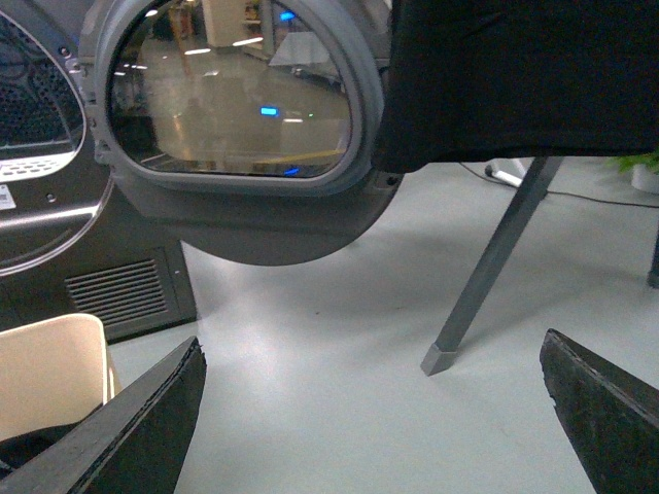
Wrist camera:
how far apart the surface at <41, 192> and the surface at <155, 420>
Roughly 32.0 inches in a straight line.
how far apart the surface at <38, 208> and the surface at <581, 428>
Roughly 34.2 inches in a straight line.
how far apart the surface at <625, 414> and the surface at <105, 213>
Roughly 32.5 inches in a straight line.
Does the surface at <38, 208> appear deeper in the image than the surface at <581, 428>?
Yes
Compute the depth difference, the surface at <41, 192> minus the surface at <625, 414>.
It's 25.4 inches farther away.
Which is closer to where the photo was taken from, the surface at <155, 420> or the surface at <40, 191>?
The surface at <155, 420>, it seems.
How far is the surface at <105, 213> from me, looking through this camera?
Estimated at 29.4 inches.
